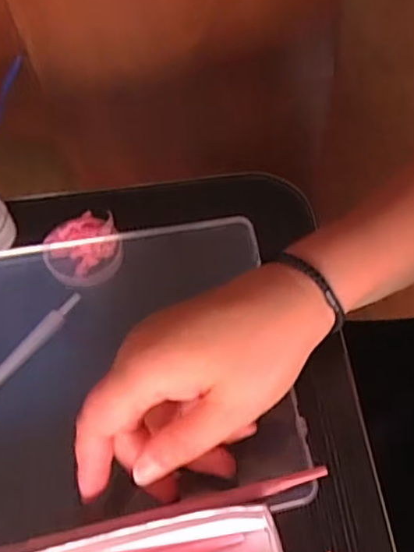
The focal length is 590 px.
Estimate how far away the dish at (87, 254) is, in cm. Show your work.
Edge pixels: (43, 253), (123, 253)
Physical size ≈ 5.5 cm
Size in pixels = 123 − 43 = 80 px
Distance from the camera = focal length × physical size ÷ size in pixels = 590 × 5.5 ÷ 80 = 40.6 cm
